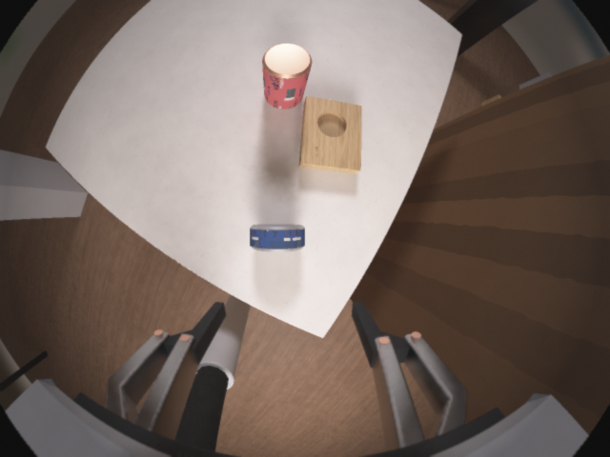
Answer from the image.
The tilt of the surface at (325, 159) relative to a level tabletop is 0°.
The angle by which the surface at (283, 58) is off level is 0°.
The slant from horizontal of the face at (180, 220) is 0°.
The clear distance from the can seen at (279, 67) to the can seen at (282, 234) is 21.1 cm.
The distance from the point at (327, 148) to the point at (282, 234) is 16.8 cm.
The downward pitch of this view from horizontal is 81°.
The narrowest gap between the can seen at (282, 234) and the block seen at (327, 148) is 9.9 cm.
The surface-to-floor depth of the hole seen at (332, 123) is 1.3 cm.
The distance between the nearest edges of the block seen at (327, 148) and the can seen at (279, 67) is 0.7 cm.
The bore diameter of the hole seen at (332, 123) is 5.2 cm.
